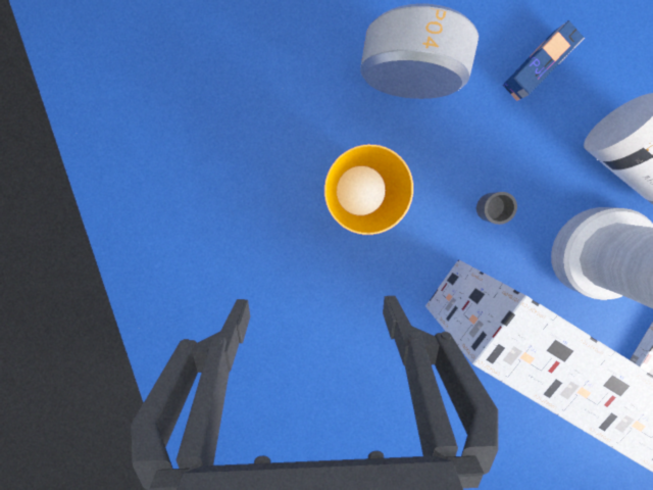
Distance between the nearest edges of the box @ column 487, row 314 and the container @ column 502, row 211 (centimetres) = 5
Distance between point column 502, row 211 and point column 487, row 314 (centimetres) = 13
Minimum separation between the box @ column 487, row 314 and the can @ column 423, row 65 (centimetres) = 15
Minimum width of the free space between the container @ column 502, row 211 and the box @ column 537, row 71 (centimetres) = 9
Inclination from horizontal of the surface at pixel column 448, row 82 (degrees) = 90
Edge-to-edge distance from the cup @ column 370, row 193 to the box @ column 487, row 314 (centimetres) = 9
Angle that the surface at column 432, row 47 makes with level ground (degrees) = 2
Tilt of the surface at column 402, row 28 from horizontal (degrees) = 28
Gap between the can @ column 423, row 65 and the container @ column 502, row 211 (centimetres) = 10
